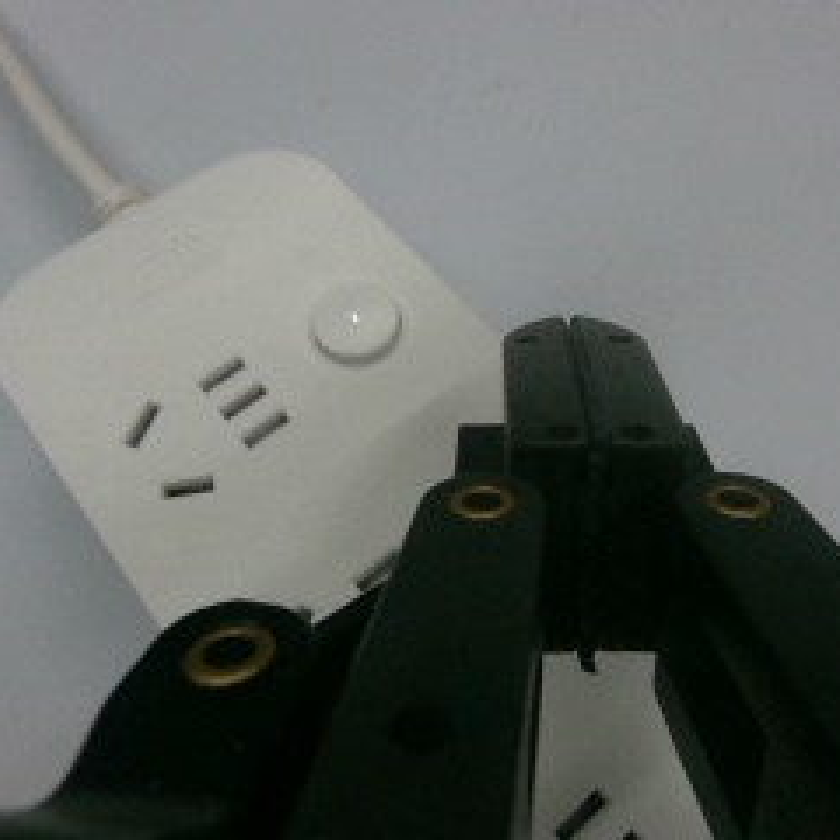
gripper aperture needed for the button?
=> Somewhere near 15 millimetres.
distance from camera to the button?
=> Maybe 128 millimetres.
